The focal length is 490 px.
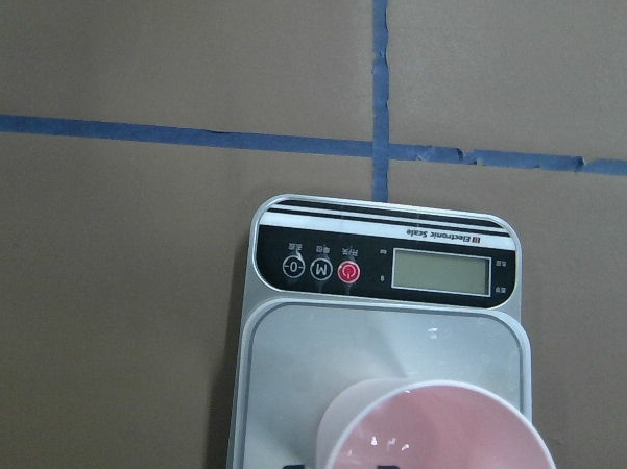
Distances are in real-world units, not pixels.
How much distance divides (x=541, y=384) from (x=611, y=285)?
0.075 m

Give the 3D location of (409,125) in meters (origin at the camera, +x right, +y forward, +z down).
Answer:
(0.058, 0.294, -0.066)

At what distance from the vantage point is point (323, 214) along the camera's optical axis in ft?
0.852

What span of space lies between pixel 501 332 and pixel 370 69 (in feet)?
0.556

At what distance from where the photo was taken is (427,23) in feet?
1.000

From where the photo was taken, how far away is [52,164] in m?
0.268

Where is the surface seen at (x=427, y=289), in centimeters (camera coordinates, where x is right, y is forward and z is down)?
(6.1, 25.9, 2.9)

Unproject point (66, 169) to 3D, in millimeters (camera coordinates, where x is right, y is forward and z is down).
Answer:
(-137, 268, -36)

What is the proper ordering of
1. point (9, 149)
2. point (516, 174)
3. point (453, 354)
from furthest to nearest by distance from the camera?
point (516, 174) > point (9, 149) > point (453, 354)

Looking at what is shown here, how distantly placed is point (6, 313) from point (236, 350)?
12.2 centimetres

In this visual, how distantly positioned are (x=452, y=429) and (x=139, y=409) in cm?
15.8

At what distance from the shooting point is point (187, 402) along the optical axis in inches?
10.10

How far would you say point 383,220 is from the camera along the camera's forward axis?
26.2 centimetres

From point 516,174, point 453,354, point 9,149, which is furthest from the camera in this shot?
point 516,174

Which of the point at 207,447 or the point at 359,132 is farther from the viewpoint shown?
the point at 359,132

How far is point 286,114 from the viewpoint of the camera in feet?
0.939

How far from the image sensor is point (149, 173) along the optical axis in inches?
10.71

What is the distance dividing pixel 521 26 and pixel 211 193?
22.4cm

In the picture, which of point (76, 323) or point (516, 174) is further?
point (516, 174)

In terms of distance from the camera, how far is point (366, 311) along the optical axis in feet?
0.795

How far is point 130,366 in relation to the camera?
256mm

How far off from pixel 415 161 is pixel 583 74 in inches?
5.06

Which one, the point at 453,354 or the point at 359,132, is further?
the point at 359,132
